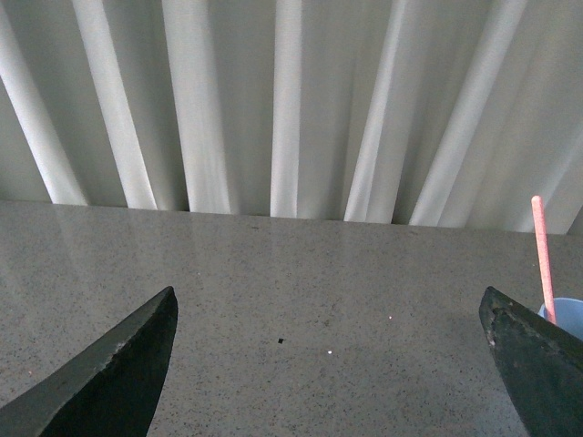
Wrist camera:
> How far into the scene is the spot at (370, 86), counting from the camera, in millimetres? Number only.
540
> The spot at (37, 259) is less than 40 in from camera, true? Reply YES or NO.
YES.
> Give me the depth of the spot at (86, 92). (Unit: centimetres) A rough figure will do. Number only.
59
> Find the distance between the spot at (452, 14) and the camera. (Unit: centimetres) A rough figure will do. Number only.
49
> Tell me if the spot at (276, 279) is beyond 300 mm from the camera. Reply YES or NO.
YES.
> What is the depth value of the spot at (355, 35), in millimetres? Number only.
514
